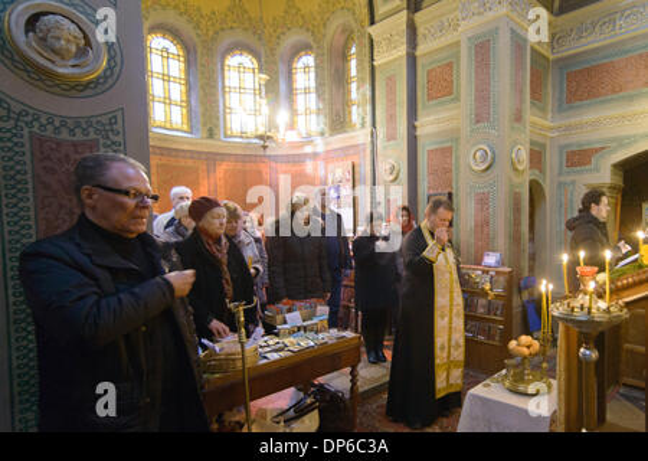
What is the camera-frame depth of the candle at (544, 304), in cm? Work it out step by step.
Edges: (543, 279), (544, 335)
Real size across the view ~ 30.4 cm
Apparent size = sqrt((544 - 543)**2 + (335 - 279)**2) = 56 px
Focal length ~ 360 px
Distance = focal length * real size / apparent size = 360 * 30.4 / 56 = 195.4 cm
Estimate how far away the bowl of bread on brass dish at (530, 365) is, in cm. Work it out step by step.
Edges: (527, 335), (527, 395)
Real size across the view ~ 33.1 cm
Apparent size = 395 - 335 = 60 px
Distance = focal length * real size / apparent size = 360 * 33.1 / 60 = 198.6 cm
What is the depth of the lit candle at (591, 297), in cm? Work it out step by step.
Edges: (591, 280), (591, 314)
Real size across the view ~ 12.9 cm
Apparent size = 314 - 280 = 34 px
Distance = focal length * real size / apparent size = 360 * 12.9 / 34 = 136.6 cm
